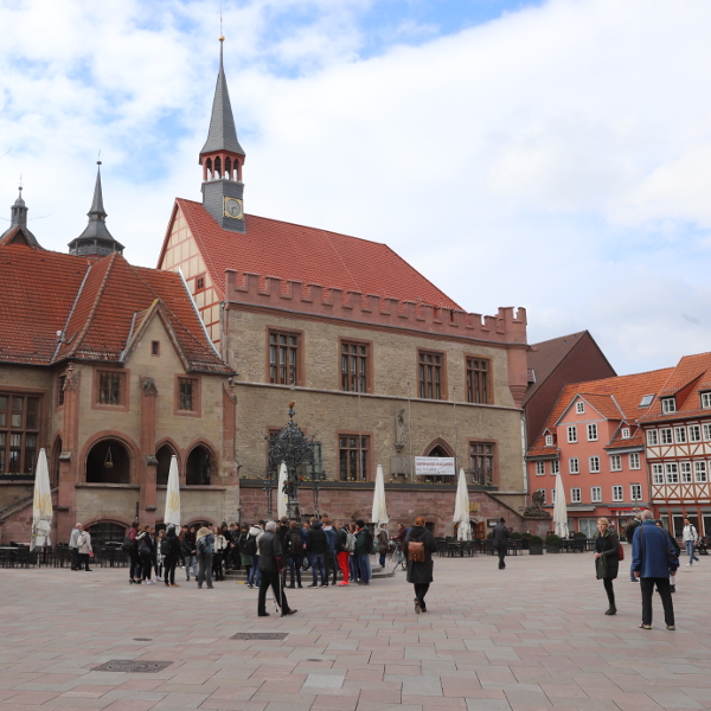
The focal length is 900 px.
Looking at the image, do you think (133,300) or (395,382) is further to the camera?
(395,382)

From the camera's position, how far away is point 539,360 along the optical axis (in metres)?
61.8

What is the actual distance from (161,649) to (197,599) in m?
7.14

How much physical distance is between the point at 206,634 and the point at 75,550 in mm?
14173

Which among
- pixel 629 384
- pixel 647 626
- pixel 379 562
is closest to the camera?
pixel 647 626

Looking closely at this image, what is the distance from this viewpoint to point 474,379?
46594mm

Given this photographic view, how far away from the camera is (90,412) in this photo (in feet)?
104

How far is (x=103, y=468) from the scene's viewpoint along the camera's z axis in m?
34.3

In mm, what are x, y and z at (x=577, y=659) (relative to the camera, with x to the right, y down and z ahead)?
(2454, 3358, 9930)

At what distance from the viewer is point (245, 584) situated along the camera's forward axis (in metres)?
21.7

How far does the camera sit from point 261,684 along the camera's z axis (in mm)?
8477

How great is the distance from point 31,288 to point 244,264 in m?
10.0

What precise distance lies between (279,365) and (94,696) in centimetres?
3158

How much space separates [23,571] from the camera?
24.6m

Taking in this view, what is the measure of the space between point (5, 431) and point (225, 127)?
2096 cm

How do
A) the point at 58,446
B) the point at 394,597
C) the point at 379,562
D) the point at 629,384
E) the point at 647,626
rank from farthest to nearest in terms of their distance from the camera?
the point at 629,384 → the point at 58,446 → the point at 379,562 → the point at 394,597 → the point at 647,626

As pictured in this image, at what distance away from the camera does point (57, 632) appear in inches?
485

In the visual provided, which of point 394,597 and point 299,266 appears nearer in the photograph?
point 394,597

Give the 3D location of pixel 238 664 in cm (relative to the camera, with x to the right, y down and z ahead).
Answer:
(-125, 331, 965)

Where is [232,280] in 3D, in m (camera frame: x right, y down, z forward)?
(-5.22, -3.20, 38.28)

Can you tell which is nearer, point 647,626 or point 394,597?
point 647,626

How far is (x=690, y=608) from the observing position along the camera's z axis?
600 inches

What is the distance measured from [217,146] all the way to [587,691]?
40607 millimetres
